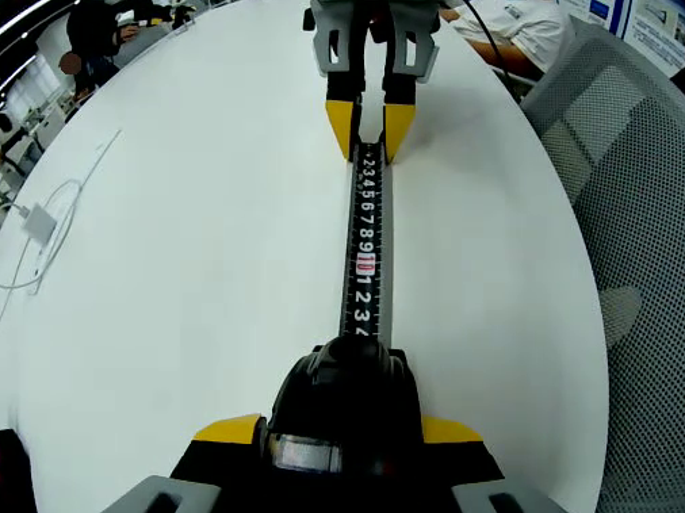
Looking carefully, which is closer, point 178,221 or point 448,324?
point 448,324

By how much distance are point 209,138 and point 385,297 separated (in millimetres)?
248

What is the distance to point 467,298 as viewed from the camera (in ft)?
0.538

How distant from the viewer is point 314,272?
180 mm

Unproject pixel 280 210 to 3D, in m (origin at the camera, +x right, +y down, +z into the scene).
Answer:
(-0.045, -0.034, 0.205)

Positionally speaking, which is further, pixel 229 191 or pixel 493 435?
pixel 229 191

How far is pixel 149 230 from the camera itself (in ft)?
0.698

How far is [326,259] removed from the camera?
0.601 ft

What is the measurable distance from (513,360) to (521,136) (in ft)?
0.714

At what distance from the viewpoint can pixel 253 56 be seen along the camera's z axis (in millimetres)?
386

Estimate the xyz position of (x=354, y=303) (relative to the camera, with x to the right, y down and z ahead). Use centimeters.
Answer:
(0.7, 2.7, 16.3)

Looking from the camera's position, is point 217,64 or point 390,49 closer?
point 390,49

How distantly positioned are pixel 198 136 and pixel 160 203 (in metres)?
0.098

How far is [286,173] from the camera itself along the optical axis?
0.222 m

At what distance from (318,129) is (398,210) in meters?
0.117

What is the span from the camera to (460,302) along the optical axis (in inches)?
6.43

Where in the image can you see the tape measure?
(336,462)

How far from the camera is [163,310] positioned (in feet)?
0.568
